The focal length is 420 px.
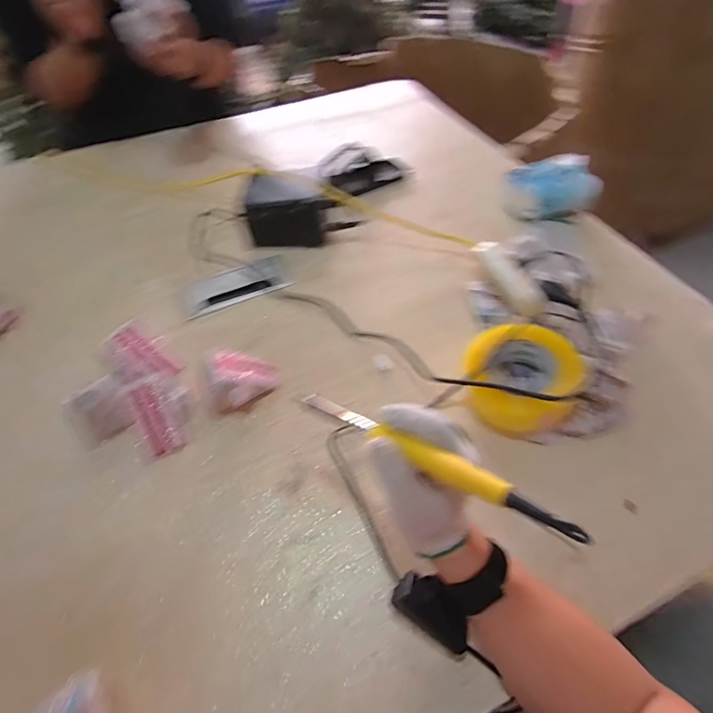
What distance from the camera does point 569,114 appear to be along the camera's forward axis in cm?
117.2

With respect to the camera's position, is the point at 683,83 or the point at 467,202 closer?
the point at 467,202

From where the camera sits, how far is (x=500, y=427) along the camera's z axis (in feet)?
1.660

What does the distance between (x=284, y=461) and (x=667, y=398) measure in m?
0.485

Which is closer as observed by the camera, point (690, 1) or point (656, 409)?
point (656, 409)

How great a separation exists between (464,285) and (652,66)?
68.99 inches

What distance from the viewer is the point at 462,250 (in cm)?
65.9

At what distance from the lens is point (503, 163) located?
32.03 inches

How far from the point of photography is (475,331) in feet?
1.998

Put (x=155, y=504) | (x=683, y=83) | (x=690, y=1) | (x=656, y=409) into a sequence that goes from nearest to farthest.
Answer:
(x=155, y=504)
(x=656, y=409)
(x=690, y=1)
(x=683, y=83)

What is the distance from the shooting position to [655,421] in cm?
51.4

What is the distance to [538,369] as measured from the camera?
53.5 centimetres

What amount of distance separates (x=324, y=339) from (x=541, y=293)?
1.026 feet

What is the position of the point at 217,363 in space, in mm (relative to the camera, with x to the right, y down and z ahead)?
(-164, 8, 500)

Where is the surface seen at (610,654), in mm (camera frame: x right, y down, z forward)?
(202, 237, 338)

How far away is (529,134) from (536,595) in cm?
117.5

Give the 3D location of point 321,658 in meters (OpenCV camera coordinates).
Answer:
(-0.031, 0.270, 0.378)

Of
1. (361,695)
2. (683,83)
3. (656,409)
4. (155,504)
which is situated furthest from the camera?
(683,83)

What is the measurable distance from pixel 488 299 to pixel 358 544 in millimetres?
384

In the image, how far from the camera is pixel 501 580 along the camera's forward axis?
343 mm

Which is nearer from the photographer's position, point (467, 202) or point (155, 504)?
point (155, 504)

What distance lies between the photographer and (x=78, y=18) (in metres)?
0.751

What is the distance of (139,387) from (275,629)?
0.974ft
